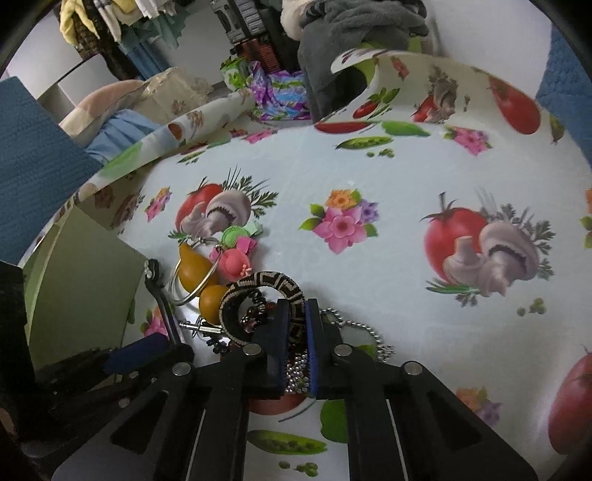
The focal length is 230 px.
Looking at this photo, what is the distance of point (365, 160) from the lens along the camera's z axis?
0.606ft

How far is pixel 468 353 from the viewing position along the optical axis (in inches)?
3.85

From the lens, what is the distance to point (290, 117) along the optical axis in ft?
3.25

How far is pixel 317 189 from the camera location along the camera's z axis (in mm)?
187

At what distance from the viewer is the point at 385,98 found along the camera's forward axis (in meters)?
0.35

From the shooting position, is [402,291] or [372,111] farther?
[372,111]

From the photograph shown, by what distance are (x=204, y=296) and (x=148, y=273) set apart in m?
0.09

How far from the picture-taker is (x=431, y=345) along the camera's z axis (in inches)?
4.33

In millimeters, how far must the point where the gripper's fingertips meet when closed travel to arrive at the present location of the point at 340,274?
41

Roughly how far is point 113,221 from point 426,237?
0.47 metres

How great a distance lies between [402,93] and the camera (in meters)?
0.31

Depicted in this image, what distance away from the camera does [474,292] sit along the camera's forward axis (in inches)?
4.43

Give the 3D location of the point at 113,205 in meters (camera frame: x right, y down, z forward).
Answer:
(-0.366, -0.085, 0.351)

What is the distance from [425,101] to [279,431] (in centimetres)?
42.8

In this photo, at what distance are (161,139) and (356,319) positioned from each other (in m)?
0.43

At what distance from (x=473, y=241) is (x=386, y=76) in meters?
0.41

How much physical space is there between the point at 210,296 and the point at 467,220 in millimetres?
191

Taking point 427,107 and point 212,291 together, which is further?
point 427,107

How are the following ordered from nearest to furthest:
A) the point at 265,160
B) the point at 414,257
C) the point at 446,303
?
the point at 446,303 < the point at 414,257 < the point at 265,160

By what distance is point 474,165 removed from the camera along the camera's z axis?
0.15 metres

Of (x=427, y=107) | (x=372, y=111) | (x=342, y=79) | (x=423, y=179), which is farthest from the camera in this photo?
(x=342, y=79)

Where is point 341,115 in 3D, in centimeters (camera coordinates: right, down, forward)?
(11.3, -31.3, 46.7)

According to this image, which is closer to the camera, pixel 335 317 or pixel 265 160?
pixel 335 317

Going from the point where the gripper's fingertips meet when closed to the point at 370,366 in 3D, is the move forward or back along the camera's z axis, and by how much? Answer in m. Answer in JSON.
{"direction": "back", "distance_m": 0.061}

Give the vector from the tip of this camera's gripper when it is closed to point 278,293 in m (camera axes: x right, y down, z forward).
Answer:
(-0.011, -0.005, 0.022)

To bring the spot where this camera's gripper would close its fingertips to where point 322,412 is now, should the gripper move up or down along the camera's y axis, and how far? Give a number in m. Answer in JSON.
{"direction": "down", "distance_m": 0.063}

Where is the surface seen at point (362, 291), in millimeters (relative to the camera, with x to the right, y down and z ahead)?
(44, 28, 140)
